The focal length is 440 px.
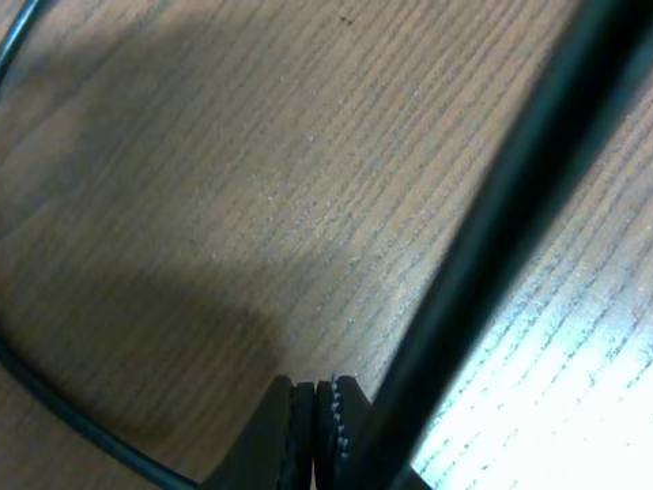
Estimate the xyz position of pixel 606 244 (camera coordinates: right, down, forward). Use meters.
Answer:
(0.080, 0.000, 0.128)

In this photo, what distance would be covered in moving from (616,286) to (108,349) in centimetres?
14.6

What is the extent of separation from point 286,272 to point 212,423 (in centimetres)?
4.7

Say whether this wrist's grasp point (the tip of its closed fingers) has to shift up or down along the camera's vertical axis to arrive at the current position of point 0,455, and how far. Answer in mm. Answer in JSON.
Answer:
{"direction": "down", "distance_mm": 25}

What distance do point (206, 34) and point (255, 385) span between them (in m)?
0.108

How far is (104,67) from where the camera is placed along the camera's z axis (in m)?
0.136

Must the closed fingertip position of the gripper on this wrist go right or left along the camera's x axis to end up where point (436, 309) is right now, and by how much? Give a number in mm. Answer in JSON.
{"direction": "right", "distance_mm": 34}

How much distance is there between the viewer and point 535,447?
12.0 cm

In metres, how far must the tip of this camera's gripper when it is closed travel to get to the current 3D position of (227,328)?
0.040

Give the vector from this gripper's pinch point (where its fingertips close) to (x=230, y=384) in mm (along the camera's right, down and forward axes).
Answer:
(-23, 5, 28)

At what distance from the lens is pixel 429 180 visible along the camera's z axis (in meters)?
0.131

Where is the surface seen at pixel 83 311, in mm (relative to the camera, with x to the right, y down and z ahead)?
(-71, 19, 126)

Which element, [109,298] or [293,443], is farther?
[109,298]

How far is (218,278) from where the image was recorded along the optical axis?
127 mm

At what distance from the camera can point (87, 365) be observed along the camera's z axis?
0.406ft

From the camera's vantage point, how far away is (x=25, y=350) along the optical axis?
124 mm

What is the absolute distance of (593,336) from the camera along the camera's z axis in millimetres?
124

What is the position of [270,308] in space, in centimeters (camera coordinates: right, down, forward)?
(-1.6, 1.8, 12.6)

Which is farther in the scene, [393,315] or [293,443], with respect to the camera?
[393,315]

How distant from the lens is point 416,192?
0.427ft

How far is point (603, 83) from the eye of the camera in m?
0.123

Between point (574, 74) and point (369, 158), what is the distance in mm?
61

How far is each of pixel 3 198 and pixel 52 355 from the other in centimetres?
5.1

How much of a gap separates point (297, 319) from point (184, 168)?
5.6cm
